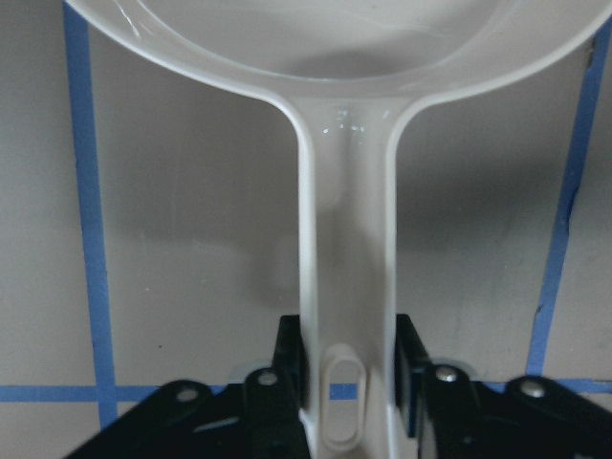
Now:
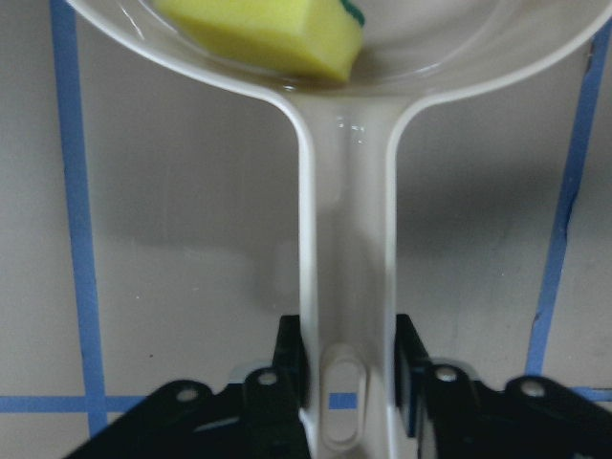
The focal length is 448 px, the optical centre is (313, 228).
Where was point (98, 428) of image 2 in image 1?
[108, 419]
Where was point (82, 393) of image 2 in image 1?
[93, 383]
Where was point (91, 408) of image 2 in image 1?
[101, 398]
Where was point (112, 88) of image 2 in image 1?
[122, 85]
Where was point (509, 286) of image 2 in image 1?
[511, 279]
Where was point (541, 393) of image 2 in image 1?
on the gripper
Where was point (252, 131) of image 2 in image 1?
[259, 126]
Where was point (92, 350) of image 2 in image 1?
[102, 341]
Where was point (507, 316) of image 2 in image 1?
[509, 309]
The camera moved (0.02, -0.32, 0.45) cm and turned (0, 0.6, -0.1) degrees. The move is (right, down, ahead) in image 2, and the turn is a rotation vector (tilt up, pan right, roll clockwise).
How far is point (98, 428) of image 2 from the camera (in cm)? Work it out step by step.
Match in image 1: (108, 419)
Lens distortion: small
Without the rotation = (108, 419) rotated by (0, -0.6, 0.1) degrees = (102, 420)
Disparity in y = 420 - 428 = -8 px, too small to triangulate
Depth ≈ 23.5 cm
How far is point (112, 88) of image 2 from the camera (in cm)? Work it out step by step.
Match in image 1: (122, 85)
Lens distortion: small
Without the rotation = (122, 85) rotated by (0, -0.6, 0.1) degrees = (117, 84)
Disparity in x = 117 - 112 = 5 px, too small to triangulate
Depth ≈ 19.3 cm
